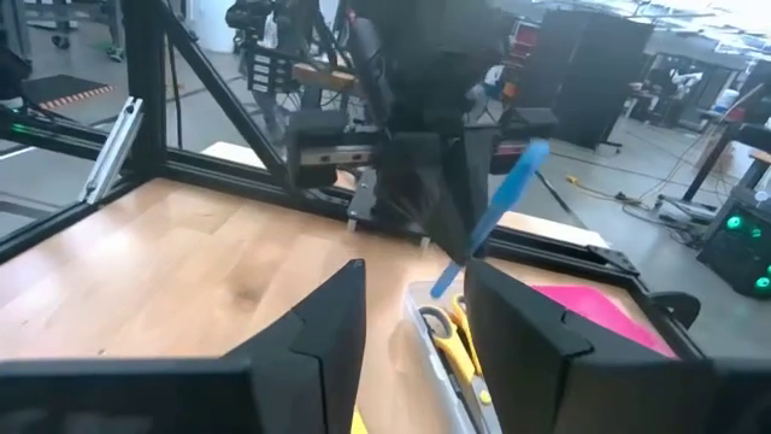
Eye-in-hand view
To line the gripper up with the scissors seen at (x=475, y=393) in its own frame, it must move 201mm down.
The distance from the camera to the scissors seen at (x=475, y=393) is 328mm.
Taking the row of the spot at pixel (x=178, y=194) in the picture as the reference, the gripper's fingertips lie below it.
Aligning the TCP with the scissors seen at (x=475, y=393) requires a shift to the right.
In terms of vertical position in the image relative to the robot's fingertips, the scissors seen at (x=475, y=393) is further down.
